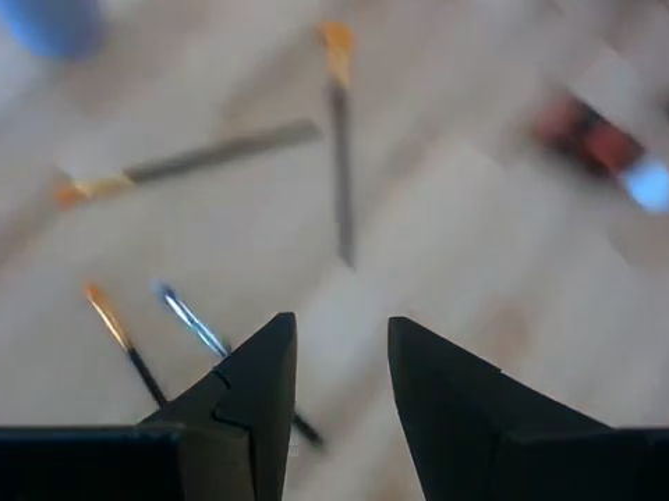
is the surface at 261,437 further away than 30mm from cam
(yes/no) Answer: Yes
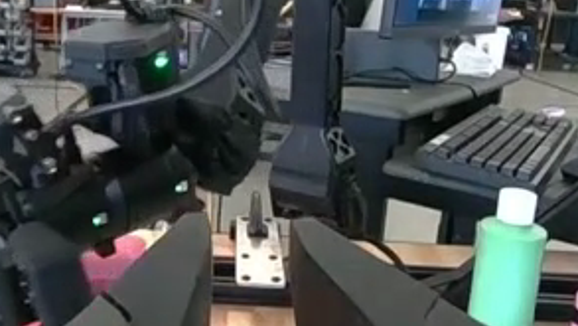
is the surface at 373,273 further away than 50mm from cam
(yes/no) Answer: Yes
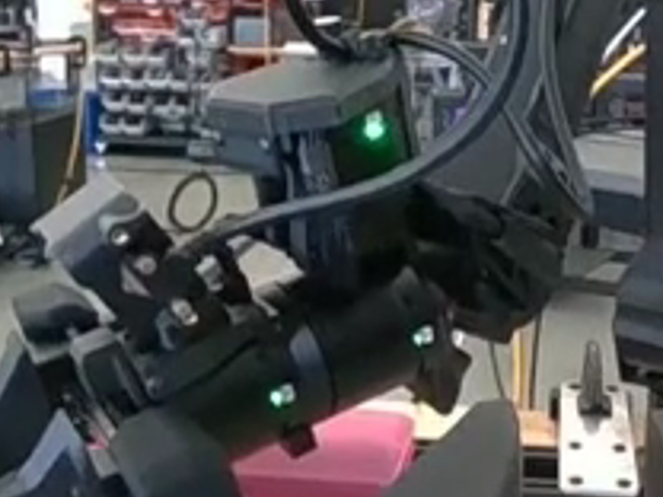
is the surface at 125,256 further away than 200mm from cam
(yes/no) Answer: Yes
